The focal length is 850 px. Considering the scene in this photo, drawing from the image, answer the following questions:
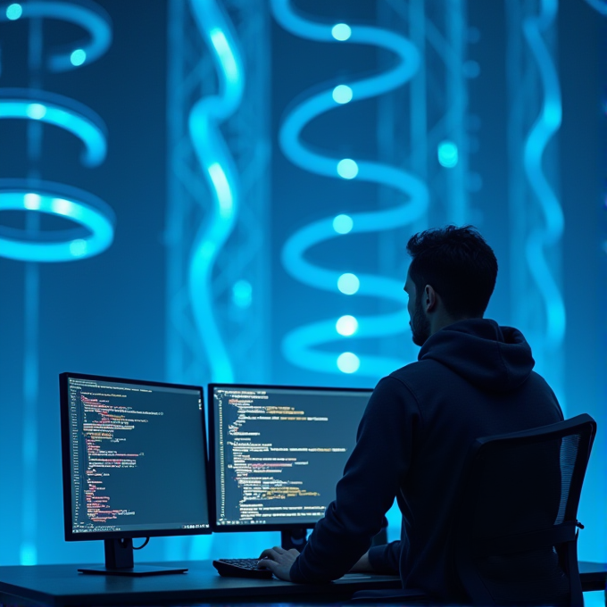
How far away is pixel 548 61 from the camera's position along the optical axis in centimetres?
451

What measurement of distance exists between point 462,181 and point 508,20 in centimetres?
94

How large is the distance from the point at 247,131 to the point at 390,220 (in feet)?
2.63

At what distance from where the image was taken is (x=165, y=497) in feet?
7.25

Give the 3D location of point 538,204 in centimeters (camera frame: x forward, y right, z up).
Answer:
(440, 122, 51)

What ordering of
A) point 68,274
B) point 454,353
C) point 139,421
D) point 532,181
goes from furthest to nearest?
point 532,181
point 68,274
point 139,421
point 454,353

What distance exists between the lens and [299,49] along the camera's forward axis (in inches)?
161

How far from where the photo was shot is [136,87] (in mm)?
3785

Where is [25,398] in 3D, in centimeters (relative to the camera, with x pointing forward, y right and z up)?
(341, -112, -38)

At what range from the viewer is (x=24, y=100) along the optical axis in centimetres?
353

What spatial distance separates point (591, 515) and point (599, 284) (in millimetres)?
1203

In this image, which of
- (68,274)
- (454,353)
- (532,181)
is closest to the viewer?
(454,353)

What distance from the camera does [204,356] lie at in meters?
3.71

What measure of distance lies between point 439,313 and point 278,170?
2290mm

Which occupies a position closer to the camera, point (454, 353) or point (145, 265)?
point (454, 353)

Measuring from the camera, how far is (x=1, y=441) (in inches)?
132

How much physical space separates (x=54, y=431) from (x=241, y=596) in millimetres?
1889

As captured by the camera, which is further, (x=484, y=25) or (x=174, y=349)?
(x=484, y=25)

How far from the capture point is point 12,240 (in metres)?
3.45

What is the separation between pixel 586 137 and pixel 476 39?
0.82m

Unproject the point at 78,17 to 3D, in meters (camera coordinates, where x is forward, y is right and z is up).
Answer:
(3.69, -0.98, 1.24)

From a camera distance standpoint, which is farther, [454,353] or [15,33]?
[15,33]

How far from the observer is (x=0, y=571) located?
2.15 m
